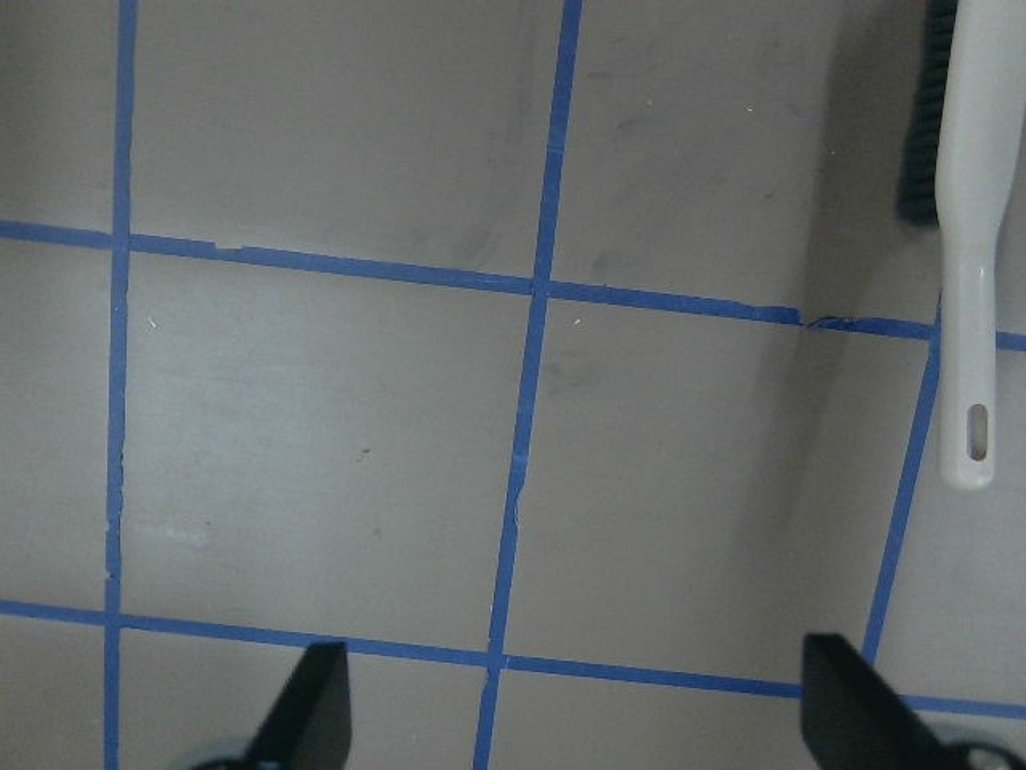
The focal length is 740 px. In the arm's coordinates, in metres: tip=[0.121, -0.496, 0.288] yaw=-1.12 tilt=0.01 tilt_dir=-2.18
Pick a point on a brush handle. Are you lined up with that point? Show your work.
Brush handle: pixel (985, 95)
Where the gripper would land: (537, 428)
Error right in the picture: about 0.218 m
Error up in the picture: about 0.170 m
Picture right, in the arm's axes = (cos(yaw), sin(yaw)) = (cos(-1.12), sin(-1.12)) = (0.436, -0.900)
Picture up, in the arm's axes = (-sin(yaw), cos(yaw)) = (0.900, 0.436)
Move = error right * picture right + error up * picture up = 0.218 * (0.436, -0.900) + 0.170 * (0.900, 0.436) = (0.248, -0.122) m
New position = tip + move = (0.121, -0.496) + (0.248, -0.122) = (0.369, -0.618) m
Distance to move = sqrt(0.248^2 + (-0.122)^2) = 0.276 m
Lined up (within 0.02 m)? 0.276 >= 0.02, so no
